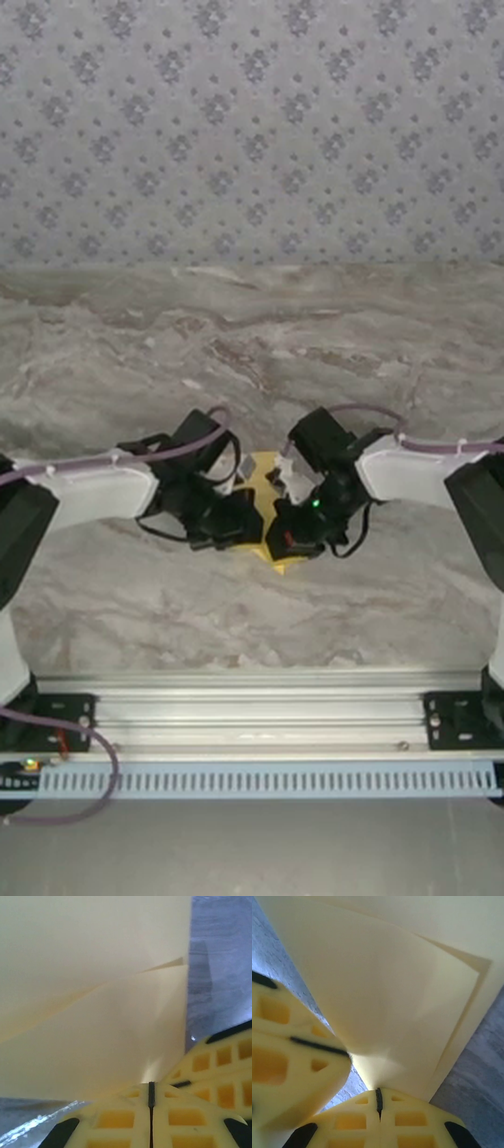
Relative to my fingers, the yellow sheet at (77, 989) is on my left.
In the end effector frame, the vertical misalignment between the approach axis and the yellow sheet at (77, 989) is 4.8 cm up.
